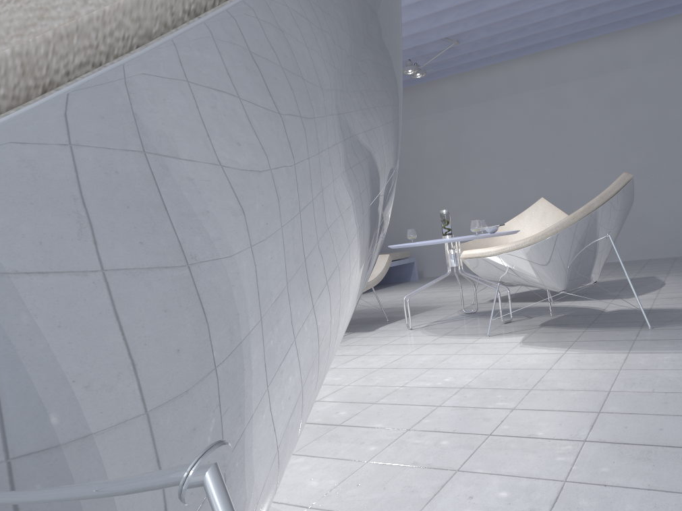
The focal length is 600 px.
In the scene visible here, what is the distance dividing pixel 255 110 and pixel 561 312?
3.74 meters

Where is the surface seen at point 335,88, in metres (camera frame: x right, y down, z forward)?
(0.00, -0.08, 0.28)

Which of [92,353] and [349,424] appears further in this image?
[349,424]

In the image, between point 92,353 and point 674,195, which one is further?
point 674,195

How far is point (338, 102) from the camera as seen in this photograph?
28 centimetres

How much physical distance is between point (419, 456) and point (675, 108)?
629 cm

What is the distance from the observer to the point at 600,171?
270 inches

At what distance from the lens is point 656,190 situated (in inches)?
260

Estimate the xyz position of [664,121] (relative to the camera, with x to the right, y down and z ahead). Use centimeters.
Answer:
(351, -145, 650)

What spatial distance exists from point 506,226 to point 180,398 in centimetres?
480

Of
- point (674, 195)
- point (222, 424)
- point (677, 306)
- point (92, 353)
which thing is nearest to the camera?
point (92, 353)

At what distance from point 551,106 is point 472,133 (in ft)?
3.27

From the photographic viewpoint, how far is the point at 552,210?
15.3ft

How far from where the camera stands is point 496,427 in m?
1.73

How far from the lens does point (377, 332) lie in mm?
3804

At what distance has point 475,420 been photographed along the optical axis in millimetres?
1818

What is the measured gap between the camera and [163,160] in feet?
0.69

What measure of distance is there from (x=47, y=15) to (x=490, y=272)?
305cm

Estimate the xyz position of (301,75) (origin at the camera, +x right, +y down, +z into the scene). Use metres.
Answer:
(-0.02, -0.08, 0.25)

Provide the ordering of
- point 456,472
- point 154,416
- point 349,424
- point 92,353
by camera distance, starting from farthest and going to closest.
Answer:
point 349,424, point 456,472, point 154,416, point 92,353

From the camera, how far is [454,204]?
307 inches

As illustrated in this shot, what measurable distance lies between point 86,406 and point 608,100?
294 inches
